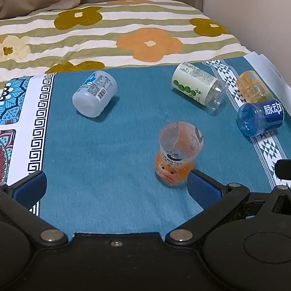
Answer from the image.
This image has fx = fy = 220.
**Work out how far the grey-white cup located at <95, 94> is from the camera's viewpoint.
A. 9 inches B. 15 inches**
B

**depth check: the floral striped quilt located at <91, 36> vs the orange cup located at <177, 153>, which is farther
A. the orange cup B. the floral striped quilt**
B

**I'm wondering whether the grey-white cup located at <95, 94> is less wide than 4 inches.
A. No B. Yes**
B

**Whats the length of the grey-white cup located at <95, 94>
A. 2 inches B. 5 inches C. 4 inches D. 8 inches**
C

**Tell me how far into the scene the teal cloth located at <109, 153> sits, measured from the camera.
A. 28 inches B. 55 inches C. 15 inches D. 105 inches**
C

